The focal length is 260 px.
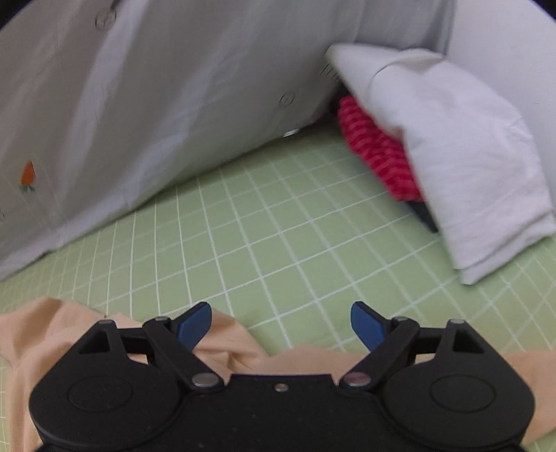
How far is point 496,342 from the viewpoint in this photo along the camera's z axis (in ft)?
0.520

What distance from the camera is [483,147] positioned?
19.3 cm

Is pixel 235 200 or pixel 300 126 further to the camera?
pixel 300 126

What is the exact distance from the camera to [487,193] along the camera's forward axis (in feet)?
0.613

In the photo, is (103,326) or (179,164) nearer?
(103,326)

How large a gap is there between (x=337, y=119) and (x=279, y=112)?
0.286 ft

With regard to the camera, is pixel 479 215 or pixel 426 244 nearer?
pixel 479 215

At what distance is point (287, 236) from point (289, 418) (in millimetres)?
234

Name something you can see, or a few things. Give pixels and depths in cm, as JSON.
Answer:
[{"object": "folded white cloth", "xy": [462, 167], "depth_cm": 19.2}, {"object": "mat", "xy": [285, 226], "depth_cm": 28.5}]

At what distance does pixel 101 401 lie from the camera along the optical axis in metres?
0.040

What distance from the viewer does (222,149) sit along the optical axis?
1.140 ft

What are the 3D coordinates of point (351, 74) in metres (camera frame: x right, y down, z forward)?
(0.083, -0.207, 0.265)

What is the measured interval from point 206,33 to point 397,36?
11.33 inches

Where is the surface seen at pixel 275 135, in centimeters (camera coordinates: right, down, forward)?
(-1.4, -16.7, 38.0)

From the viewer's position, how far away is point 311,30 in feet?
0.818

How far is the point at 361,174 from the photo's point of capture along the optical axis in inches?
12.97

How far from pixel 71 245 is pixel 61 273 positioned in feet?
0.197

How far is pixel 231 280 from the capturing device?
248 mm
